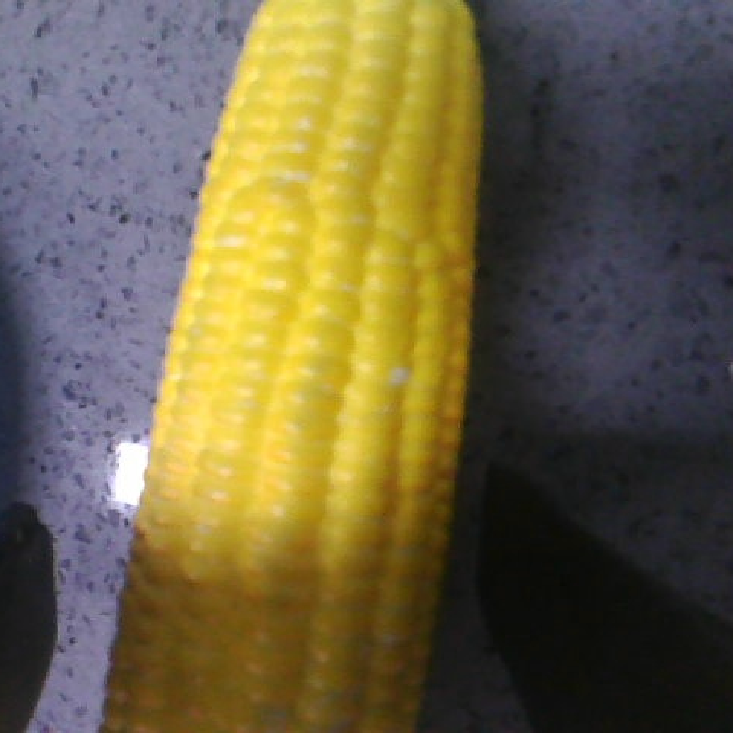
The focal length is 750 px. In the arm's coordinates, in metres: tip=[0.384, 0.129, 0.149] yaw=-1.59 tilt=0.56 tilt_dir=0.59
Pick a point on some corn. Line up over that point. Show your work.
Corn: pixel (280, 599)
Spot straight below the gripper: (275, 555)
Error right in the image ~ 0.007 m
Error up in the image ~ -0.002 m
Image right, in the arm's axes = (cos(yaw), sin(yaw)) = (cos(-1.59), sin(-1.59)) = (-0.019, -1.000)
Image up, in the arm's axes = (-sin(yaw), cos(yaw)) = (1.000, -0.019)
Move = error right * image right + error up * image up = 0.007 * (-0.019, -1.000) + (-0.002) * (1.000, -0.019) = (-0.002, -0.007) m
Goal = tip + move = (0.384, 0.129) + (-0.002, -0.007) = (0.382, 0.122) m
Length of the move = sqrt((-0.002)**2 + (-0.007)**2) = 0.007 m
Lined up before the move (within 0.02 m)? 0.007 < 0.02, so yes
